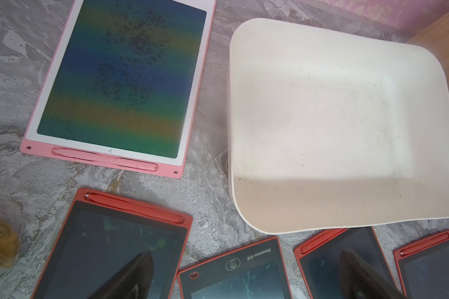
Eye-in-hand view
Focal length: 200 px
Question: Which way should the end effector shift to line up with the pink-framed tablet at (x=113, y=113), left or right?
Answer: left

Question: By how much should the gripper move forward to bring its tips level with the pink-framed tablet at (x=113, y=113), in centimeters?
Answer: 19.4

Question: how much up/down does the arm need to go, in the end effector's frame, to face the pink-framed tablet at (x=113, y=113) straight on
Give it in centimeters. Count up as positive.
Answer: 1.2

